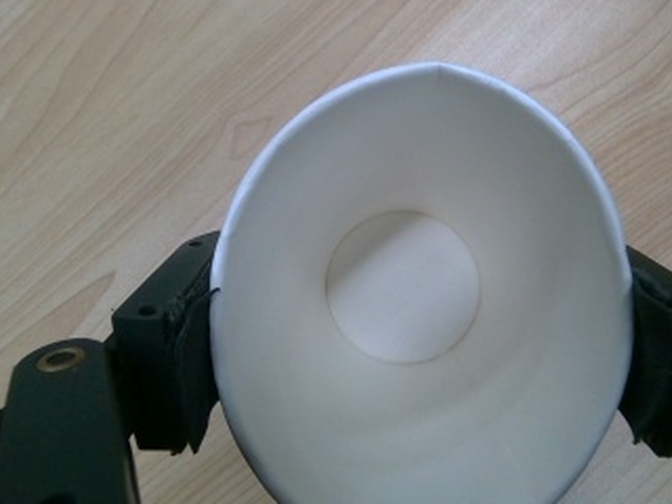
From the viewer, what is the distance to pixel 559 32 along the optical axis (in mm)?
167

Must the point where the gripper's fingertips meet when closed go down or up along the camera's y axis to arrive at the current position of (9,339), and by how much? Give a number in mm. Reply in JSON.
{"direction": "down", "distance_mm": 26}

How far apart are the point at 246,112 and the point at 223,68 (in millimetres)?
20

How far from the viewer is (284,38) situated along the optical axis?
0.582ft

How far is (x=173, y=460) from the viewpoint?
6.68 inches

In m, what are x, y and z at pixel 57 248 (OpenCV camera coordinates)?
(-0.108, -0.001, 0.180)

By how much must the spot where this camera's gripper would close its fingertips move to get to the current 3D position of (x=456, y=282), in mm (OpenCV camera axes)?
(26, 3, 37)

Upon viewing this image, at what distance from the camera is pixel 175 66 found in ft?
0.595

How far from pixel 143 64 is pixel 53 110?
0.134 ft

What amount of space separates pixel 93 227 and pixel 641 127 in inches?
8.25

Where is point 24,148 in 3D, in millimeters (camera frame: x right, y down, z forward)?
(-124, -41, 185)

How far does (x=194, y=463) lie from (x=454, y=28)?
7.46 inches

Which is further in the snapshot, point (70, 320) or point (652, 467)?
point (70, 320)

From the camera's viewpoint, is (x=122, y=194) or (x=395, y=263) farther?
(x=122, y=194)

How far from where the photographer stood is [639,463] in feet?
0.503

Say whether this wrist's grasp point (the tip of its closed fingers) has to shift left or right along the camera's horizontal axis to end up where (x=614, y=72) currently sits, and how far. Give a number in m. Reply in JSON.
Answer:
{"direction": "right", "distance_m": 0.089}

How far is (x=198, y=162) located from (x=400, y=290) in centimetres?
9.1

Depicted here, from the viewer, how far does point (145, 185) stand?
17.9 centimetres

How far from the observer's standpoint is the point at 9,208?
18.4cm

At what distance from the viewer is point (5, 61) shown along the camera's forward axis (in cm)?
18.9

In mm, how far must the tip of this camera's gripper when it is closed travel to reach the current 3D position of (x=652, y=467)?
124

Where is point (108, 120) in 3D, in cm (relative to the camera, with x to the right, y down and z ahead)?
(-9.0, -5.2, 18.2)

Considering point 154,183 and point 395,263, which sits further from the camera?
point 154,183

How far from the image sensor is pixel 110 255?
17.8cm

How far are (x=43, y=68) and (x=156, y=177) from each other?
0.220 feet
